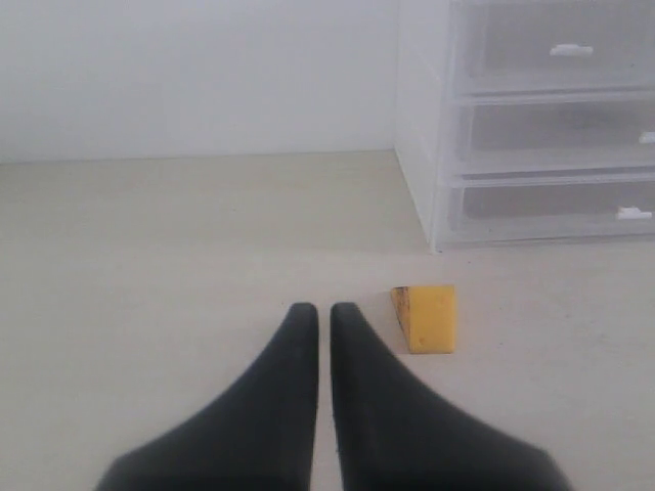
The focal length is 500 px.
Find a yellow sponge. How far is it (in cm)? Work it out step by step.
Location: (426, 318)
Opposite edges: (424, 286), (424, 353)
Apparent span = 353 - 286 = 67 px
Physical span ≈ 4.9 cm
Depth = focal length × physical span / apparent span = 500 × 4.9 / 67 = 36.6 cm
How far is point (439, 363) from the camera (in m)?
0.360
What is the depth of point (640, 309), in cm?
40.1
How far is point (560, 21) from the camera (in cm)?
38.1
